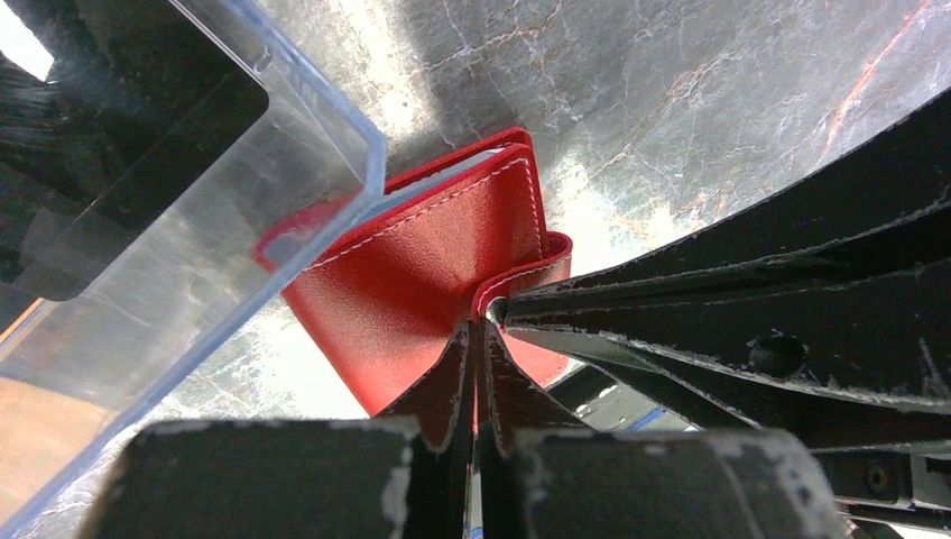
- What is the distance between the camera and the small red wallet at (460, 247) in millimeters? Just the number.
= 135
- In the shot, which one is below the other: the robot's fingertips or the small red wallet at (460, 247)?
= the robot's fingertips
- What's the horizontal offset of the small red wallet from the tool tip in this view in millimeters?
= left 4
